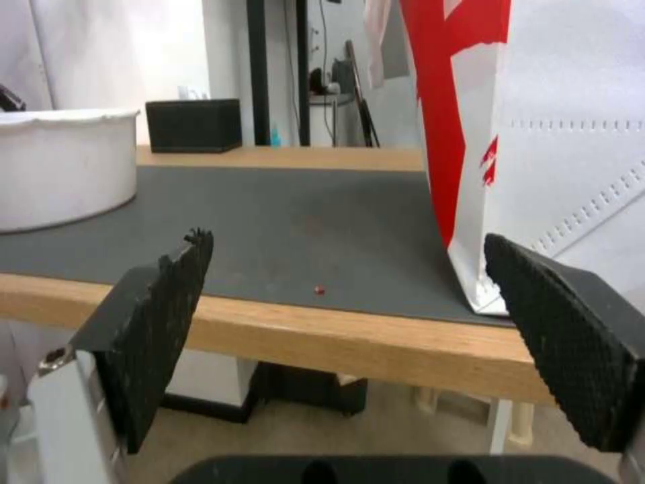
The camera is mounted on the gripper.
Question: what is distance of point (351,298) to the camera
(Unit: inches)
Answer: 10.7 in.

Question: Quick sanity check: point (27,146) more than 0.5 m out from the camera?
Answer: no

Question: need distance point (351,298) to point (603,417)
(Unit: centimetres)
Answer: ~20.1 cm

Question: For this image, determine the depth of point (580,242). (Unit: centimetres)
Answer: It's about 21.1 cm away.

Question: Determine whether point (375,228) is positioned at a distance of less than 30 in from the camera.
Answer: yes

